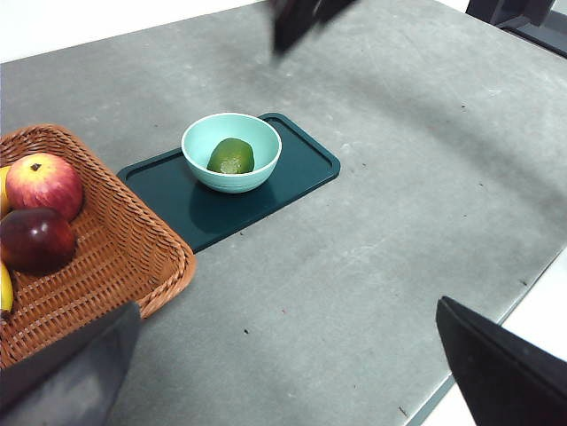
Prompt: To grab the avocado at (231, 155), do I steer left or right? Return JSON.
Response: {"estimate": "left"}

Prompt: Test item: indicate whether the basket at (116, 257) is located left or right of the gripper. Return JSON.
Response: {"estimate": "left"}

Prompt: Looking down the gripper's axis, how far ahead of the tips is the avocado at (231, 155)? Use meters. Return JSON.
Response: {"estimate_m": 0.392}

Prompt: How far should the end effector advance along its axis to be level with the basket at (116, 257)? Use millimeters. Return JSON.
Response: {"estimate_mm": 280}

